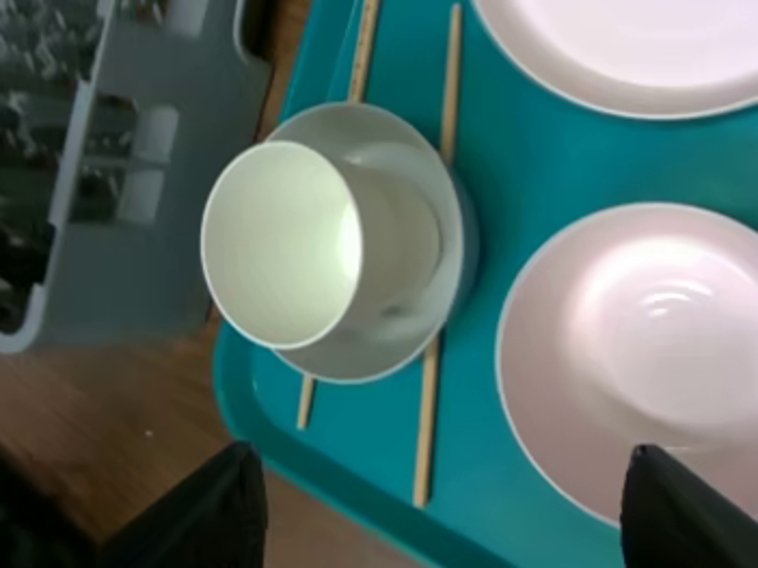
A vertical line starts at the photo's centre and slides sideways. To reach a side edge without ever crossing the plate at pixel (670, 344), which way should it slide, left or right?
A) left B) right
A) left

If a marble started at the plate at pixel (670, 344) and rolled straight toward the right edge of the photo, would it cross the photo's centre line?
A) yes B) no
B) no

